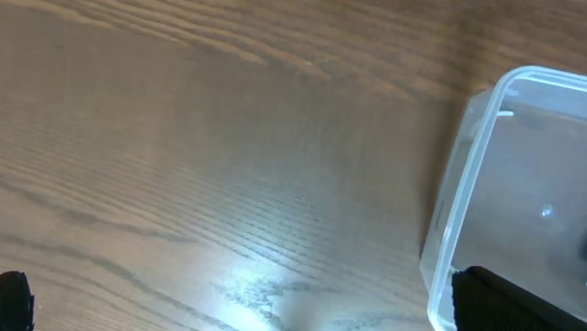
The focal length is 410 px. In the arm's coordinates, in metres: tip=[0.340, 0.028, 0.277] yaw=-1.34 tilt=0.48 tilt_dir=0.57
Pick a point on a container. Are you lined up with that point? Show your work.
Container: at (553, 161)
Where the gripper would land: (308, 175)
Error right in the picture ≈ 0.204 m
Error up in the picture ≈ 0.017 m
Picture right, in the arm's axes = (cos(yaw), sin(yaw)) = (cos(-1.34), sin(-1.34)) = (0.229, -0.973)
Picture up, in the arm's axes = (-sin(yaw), cos(yaw)) = (0.973, 0.229)
Move = error right × picture right + error up × picture up = 0.204 × (0.229, -0.973) + 0.017 × (0.973, 0.229) = (0.063, -0.195) m
New position = tip + move = (0.340, 0.028) + (0.063, -0.195) = (0.403, -0.167) m
Length of the move = √(0.063² + (-0.195)²) = 0.205 m
Lined up (within 0.02 m)? 0.205 ≥ 0.02, so no
